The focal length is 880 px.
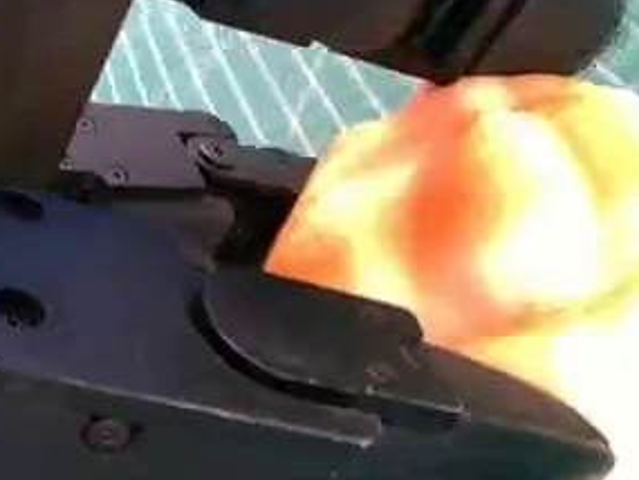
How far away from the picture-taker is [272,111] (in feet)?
0.756

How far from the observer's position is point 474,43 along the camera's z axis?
4.41 inches

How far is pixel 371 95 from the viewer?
0.212 m

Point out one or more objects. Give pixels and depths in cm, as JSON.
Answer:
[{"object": "bun", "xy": [543, 308], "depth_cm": 9.4}]

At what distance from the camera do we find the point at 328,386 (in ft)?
0.228

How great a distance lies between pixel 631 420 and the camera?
0.094 m

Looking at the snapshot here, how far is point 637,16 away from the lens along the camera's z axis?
181mm

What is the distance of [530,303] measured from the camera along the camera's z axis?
9.4cm
